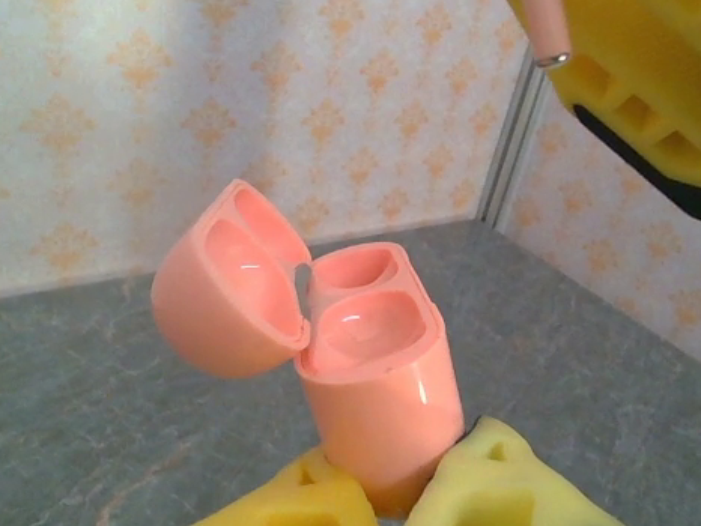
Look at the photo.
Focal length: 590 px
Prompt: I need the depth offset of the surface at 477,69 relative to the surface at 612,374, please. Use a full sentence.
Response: The range offset of the surface at 477,69 beyond the surface at 612,374 is 16.8 cm.

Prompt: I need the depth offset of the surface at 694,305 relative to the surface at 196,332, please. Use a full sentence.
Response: The range offset of the surface at 694,305 beyond the surface at 196,332 is 66.4 cm.

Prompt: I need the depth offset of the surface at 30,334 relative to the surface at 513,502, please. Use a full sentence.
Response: The range offset of the surface at 30,334 beyond the surface at 513,502 is 47.1 cm.

